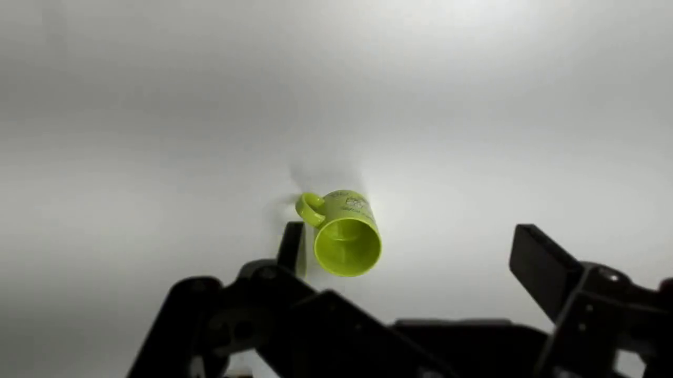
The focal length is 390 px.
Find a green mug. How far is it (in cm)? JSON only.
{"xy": [337, 213], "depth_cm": 48.4}
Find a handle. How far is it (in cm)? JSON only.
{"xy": [309, 201], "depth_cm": 52.8}
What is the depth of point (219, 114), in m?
0.50
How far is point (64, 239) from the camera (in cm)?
55.7
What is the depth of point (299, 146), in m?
0.52
